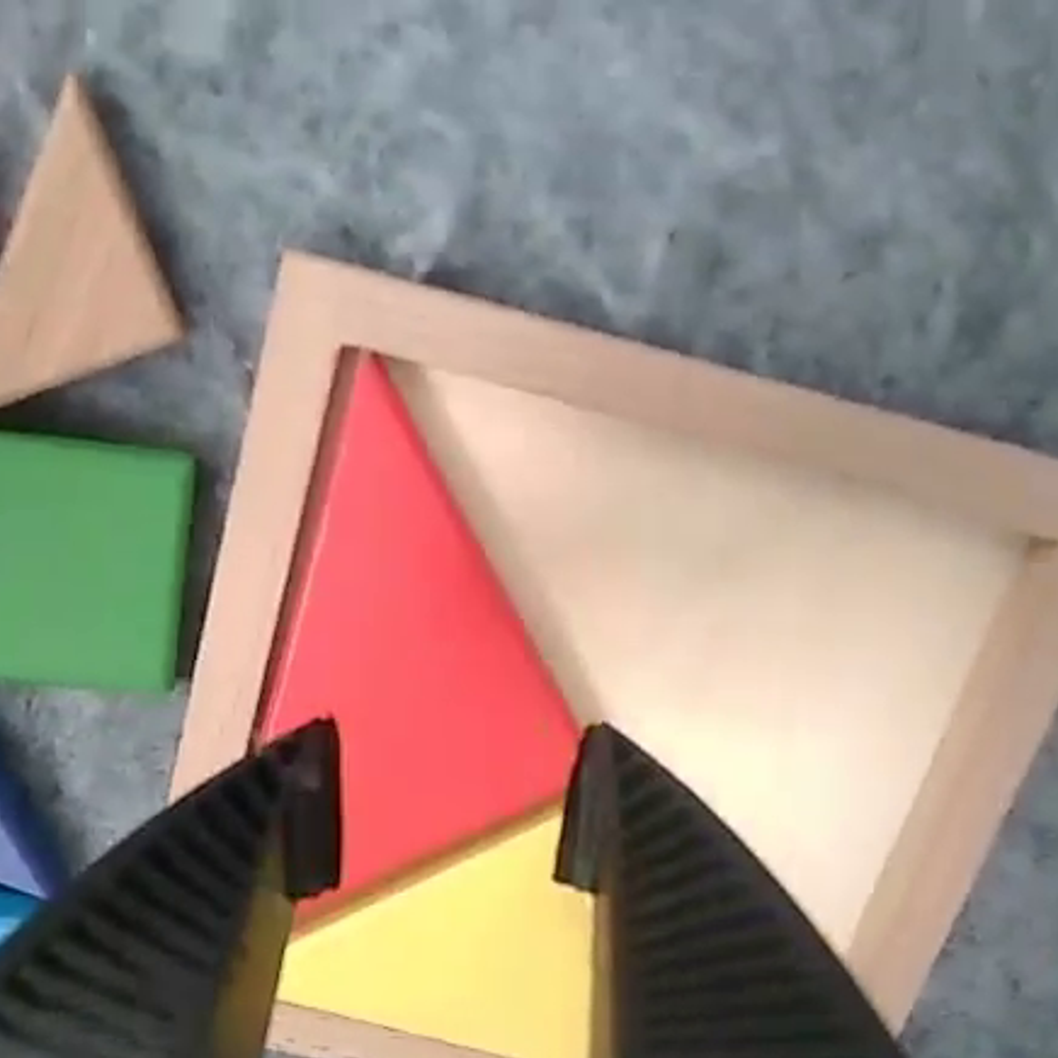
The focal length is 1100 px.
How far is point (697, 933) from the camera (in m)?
0.09
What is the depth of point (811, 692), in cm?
16.9
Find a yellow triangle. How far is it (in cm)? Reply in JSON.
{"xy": [445, 950], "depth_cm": 17.5}
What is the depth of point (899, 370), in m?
0.16
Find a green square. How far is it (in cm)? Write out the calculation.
Pixel: (49, 554)
Endpoints: (41, 686), (62, 437)
Span in the image = √((62 − 41)² + (686 − 437)²) = 250 px
True span ≈ 3.7 cm
Distance from the camera = focal length × true span ÷ span in the image = 1100 × 3.7 ÷ 250 = 16.3 cm
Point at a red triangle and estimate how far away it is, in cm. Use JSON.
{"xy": [408, 641], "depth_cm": 16.0}
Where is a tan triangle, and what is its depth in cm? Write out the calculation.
Pixel: (64, 277)
Endpoints: (5, 246), (176, 307)
Span in the image = √((176 − 5)² + (307 − 246)²) = 182 px
True span ≈ 2.3 cm
Distance from the camera = focal length × true span ÷ span in the image = 1100 × 2.3 ÷ 182 = 13.9 cm
